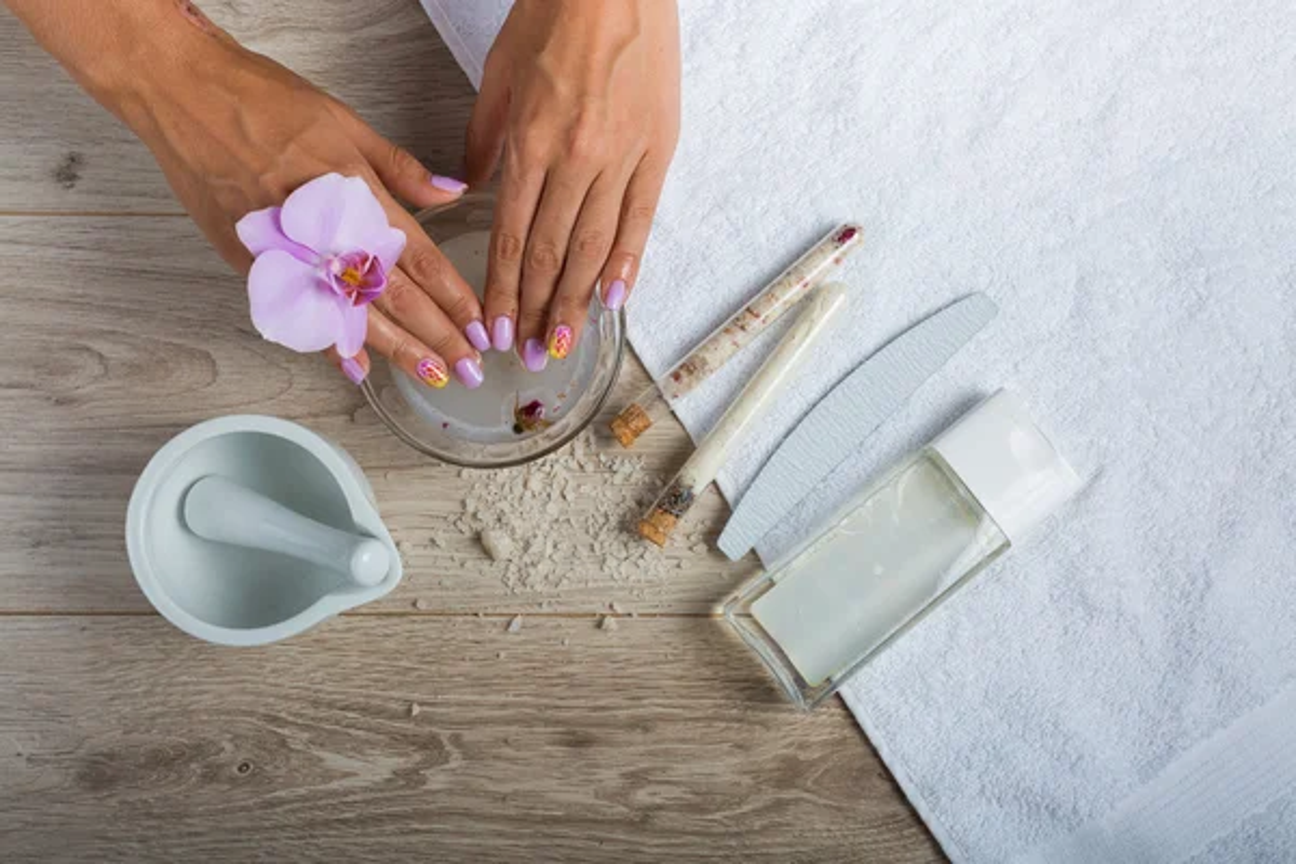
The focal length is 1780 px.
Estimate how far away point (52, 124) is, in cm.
85.9
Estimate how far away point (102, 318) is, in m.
0.853
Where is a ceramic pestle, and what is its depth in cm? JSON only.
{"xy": [279, 530], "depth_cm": 75.5}
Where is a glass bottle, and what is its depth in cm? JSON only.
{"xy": [901, 547], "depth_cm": 81.1}
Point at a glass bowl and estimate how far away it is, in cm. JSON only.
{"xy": [506, 376], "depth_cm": 80.6}
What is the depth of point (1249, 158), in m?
0.854
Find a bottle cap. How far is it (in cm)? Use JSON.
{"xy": [1007, 463], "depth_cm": 80.5}
